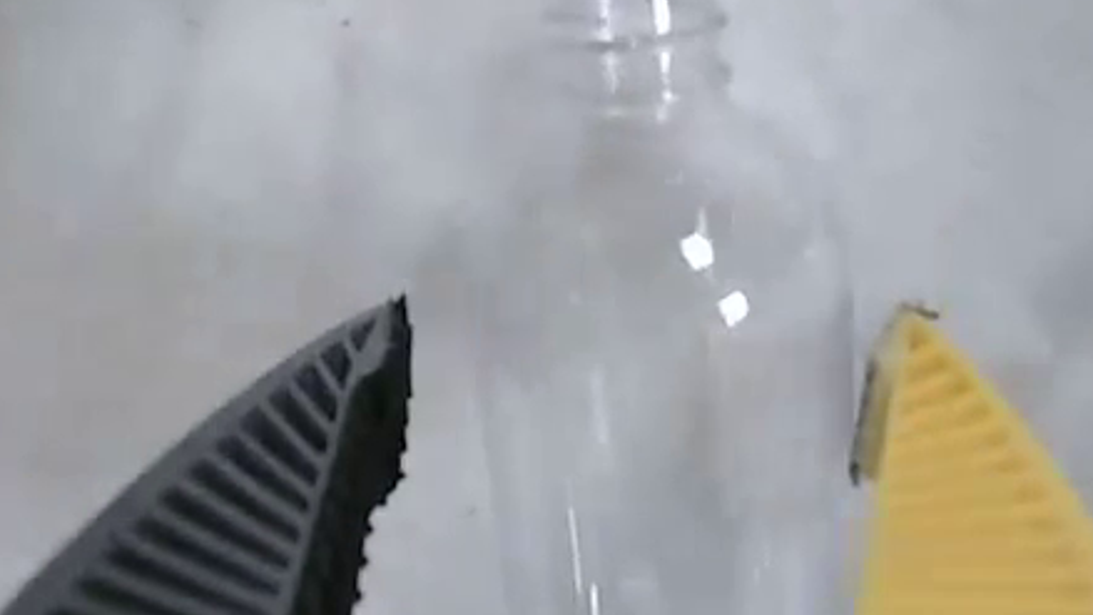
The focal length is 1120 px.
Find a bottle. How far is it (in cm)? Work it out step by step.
Pixel: (663, 359)
Endpoints: (478, 387), (850, 345)
Apparent size = √((850 - 478)² + (387 - 345)²) = 374 px
Actual size ≈ 5.0 cm
Distance from the camera = focal length × actual size / apparent size = 1120 × 5.0 / 374 = 15.0 cm
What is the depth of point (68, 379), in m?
0.150
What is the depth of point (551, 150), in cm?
14.4
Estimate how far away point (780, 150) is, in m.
0.144
